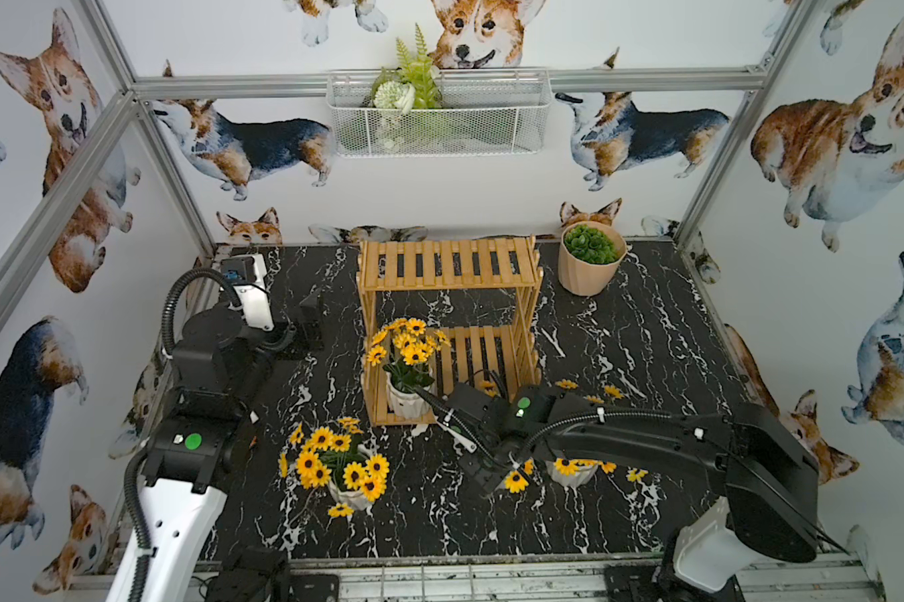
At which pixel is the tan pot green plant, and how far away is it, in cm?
(590, 253), 106.4 cm
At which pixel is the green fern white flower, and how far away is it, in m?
(412, 85), 0.833 m
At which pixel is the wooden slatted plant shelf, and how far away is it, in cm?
(514, 264), 82.1 cm
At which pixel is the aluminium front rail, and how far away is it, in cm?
(368, 598), 76.3 cm
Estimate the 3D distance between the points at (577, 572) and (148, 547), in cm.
64.1
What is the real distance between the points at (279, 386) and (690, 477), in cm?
75.2
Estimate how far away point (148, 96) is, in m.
0.952
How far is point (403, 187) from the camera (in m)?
1.149
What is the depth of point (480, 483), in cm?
71.9
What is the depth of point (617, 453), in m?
0.519
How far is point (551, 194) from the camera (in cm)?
117.9
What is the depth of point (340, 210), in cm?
122.0
